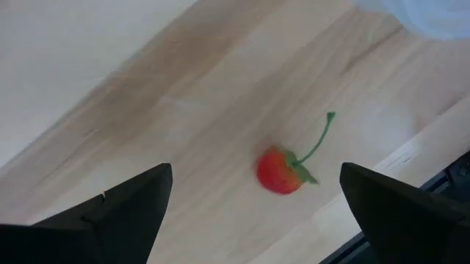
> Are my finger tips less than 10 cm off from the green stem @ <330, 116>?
yes
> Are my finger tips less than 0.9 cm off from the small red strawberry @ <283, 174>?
no
